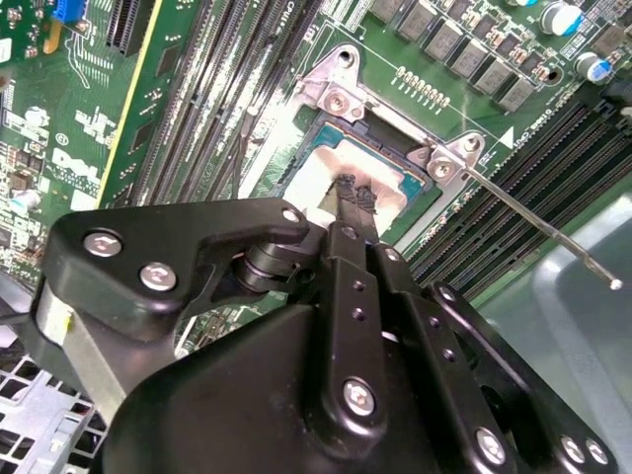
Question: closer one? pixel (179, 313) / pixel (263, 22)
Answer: pixel (179, 313)

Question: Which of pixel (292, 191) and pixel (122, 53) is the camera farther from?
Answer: pixel (292, 191)

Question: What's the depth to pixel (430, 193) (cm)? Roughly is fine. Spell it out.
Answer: sixteen centimetres

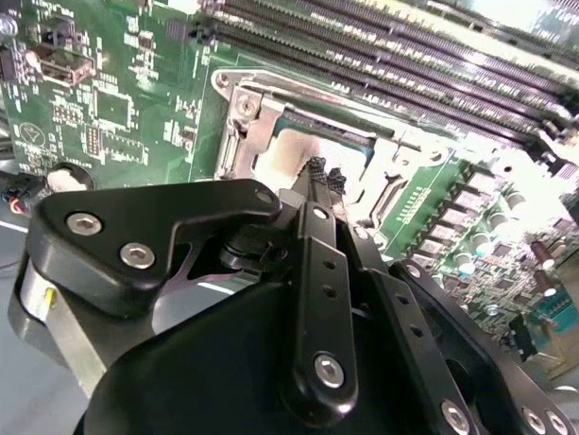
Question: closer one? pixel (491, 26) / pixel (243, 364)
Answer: pixel (243, 364)

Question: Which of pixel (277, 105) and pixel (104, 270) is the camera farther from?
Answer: pixel (277, 105)

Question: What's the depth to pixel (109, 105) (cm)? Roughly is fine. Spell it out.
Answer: sixteen centimetres

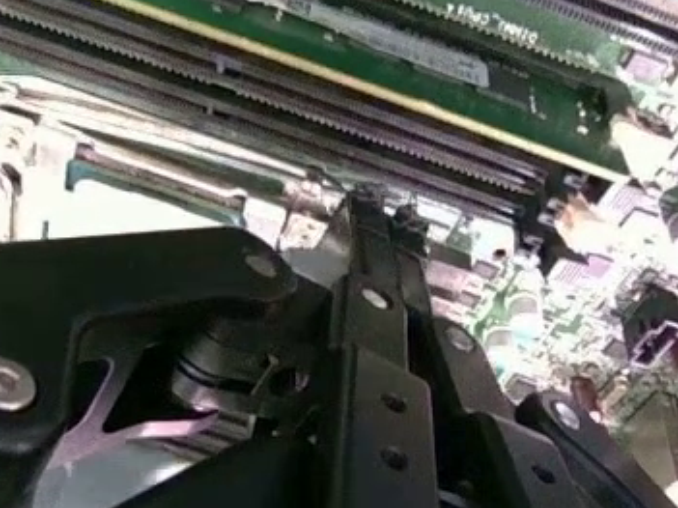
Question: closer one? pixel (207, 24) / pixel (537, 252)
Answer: pixel (207, 24)

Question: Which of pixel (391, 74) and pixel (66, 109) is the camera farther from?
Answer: pixel (66, 109)

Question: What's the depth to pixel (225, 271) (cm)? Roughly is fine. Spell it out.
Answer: eleven centimetres

